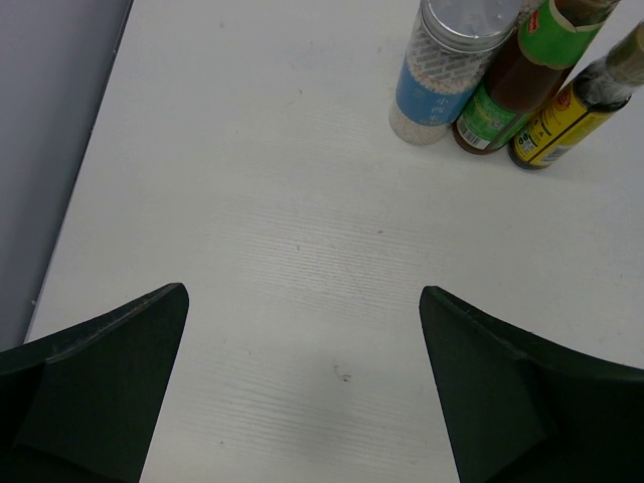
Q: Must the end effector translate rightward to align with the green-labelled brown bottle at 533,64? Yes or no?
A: Yes
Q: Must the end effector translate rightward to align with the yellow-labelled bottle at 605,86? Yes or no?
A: Yes
